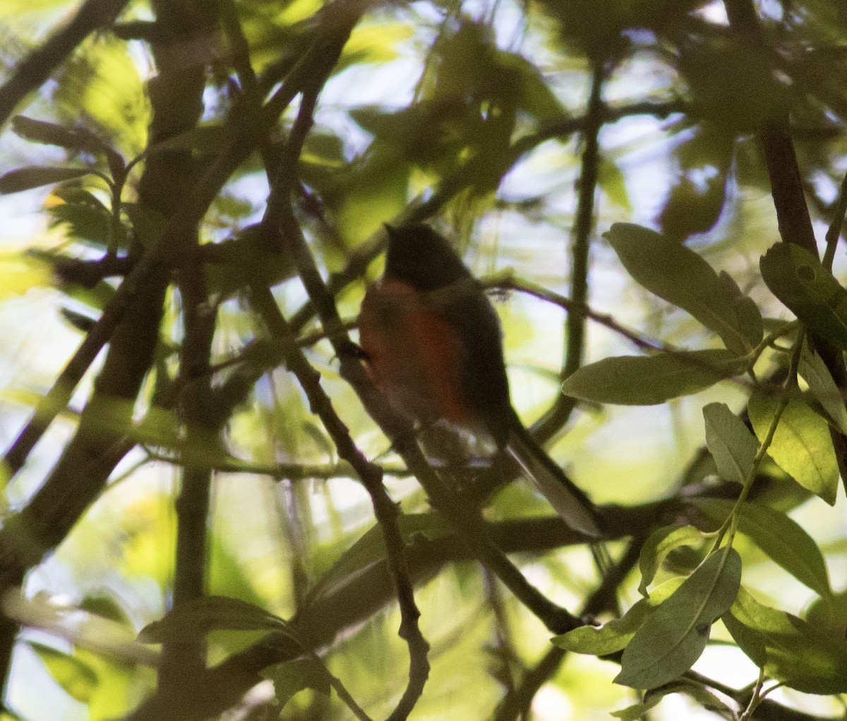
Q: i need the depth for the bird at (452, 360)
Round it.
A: about 45 centimetres
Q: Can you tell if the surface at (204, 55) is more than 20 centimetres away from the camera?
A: yes
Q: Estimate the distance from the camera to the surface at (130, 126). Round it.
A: about 33 centimetres
